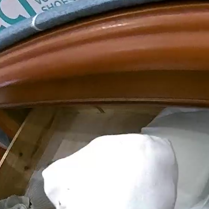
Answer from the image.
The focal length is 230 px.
[request] Check whether the distance from the camera to pixel (142,143) exceeds 0.08 m.
[reply] yes
[request] how far away is the wooden cabinet at (175,40) from the camera in this shot
Measure in m.
[reply] About 0.096 m from the camera.
[request] What distance separates the wooden cabinet at (175,40) from pixel (142,112) in m?
[reply] About 0.276 m.
[request] Quick one: pixel (19,192) or pixel (147,27), which is farther out from the camera?
[reply] Pixel (19,192) is more distant.
[request] Please report the distance between the lens and pixel (33,139). Measure in m.
[reply] 0.395 m or so.
[request] Looking at this photo, what's the depth of pixel (58,150) in m?
[reply] 0.397 m or so.
[request] Please tell me the depth of pixel (74,127) as seen from the camera. Measure in m.
[reply] Pixel (74,127) sits about 0.419 m away.
[request] What's the depth of pixel (142,112) in this frame in m?
[reply] Roughly 0.367 m.
